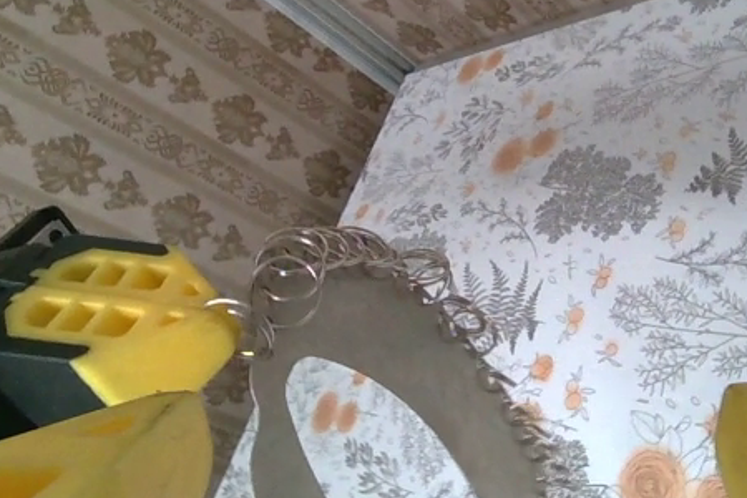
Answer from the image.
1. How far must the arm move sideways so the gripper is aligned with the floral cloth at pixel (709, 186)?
Best guess: 17 cm to the right.
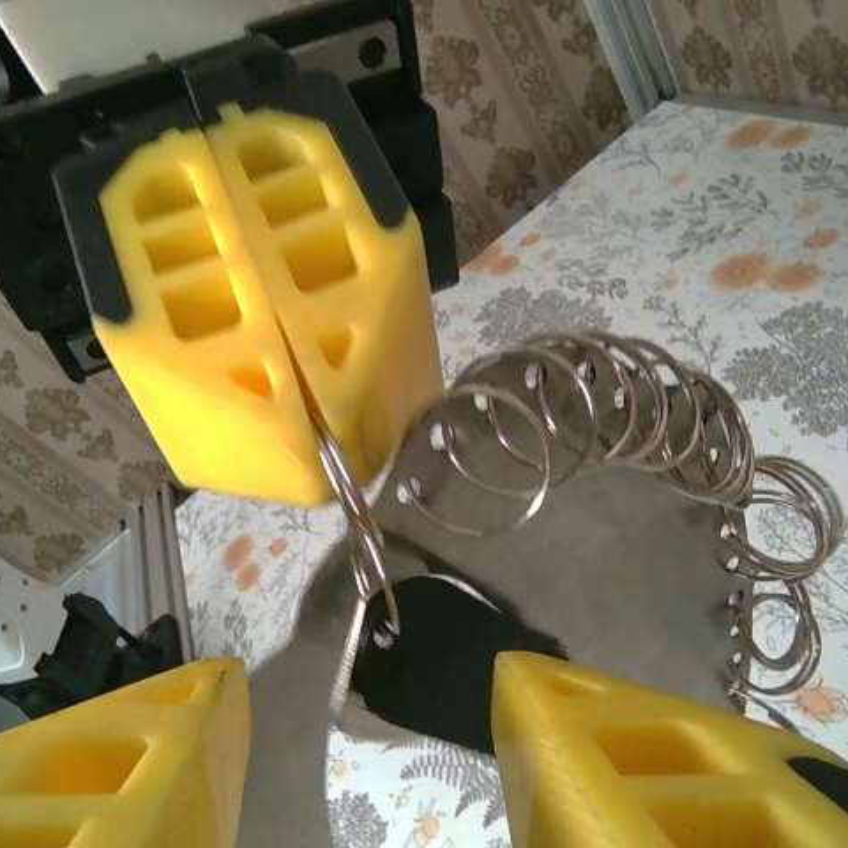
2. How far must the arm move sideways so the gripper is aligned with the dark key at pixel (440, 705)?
Best guess: 1 cm to the right.
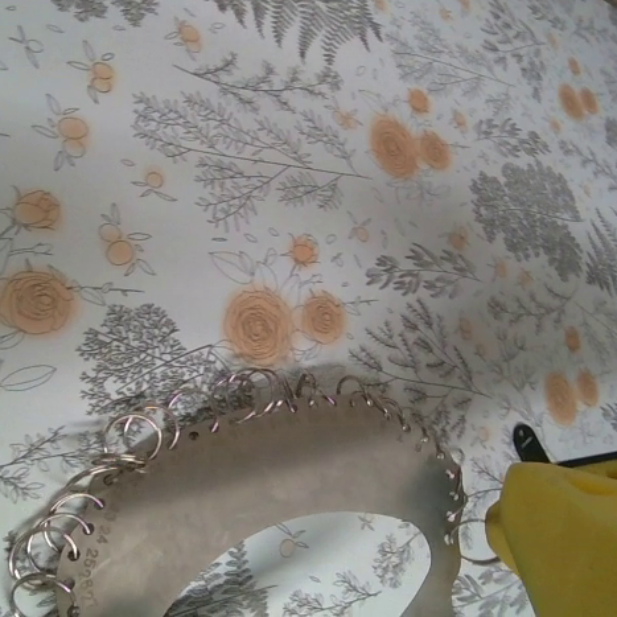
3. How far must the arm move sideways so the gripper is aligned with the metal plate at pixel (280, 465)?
Best guess: 2 cm to the right.
